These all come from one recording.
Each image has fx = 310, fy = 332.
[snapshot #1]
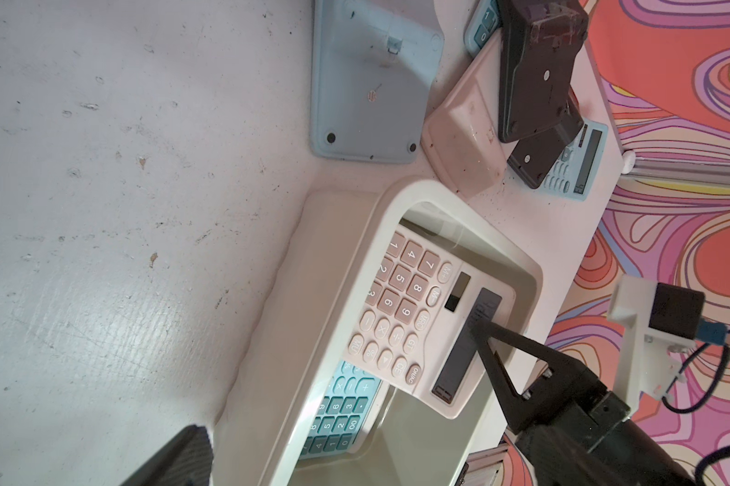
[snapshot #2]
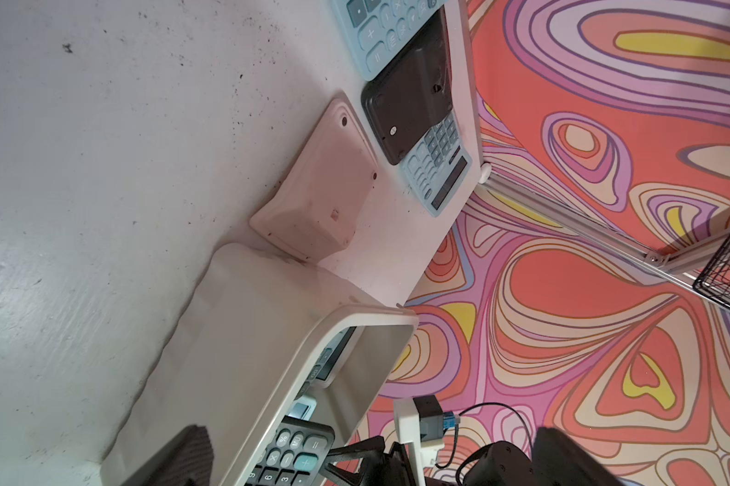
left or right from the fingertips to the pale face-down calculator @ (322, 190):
left
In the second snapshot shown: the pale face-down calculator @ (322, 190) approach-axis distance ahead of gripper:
0.238 m
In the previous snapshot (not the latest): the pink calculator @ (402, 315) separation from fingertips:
0.164 m
